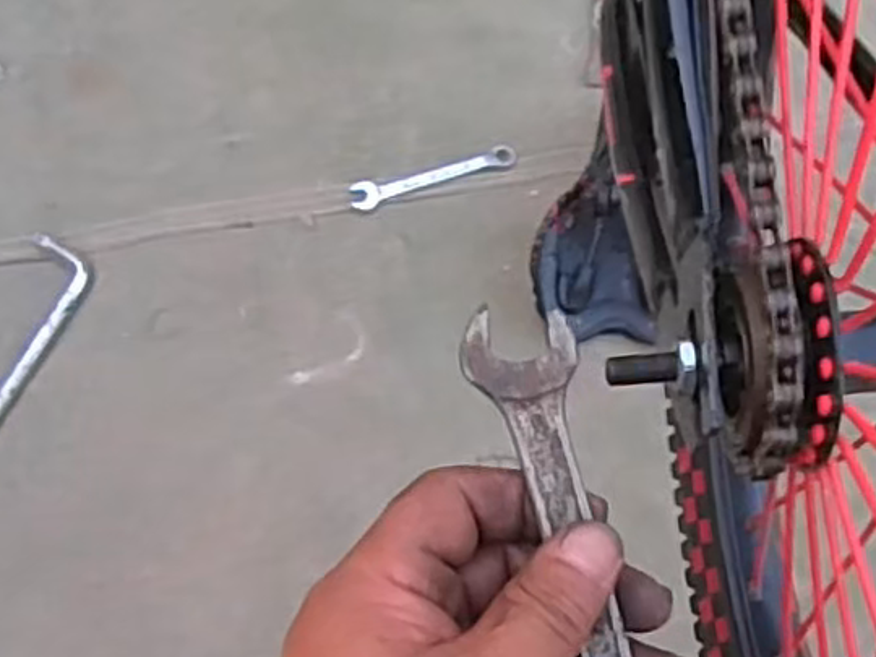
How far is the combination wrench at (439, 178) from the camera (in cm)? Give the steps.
Edges: (347, 201), (516, 158)
Actual span parallel to the image plane ≈ 14.9 cm
Span in the image = sqrt((516 - 347)^2 + (201 - 158)^2) = 174 px
Focal length ≈ 1040 px
Depth = focal length * actual span / span in the image = 1040 * 14.9 / 174 = 89.1 cm
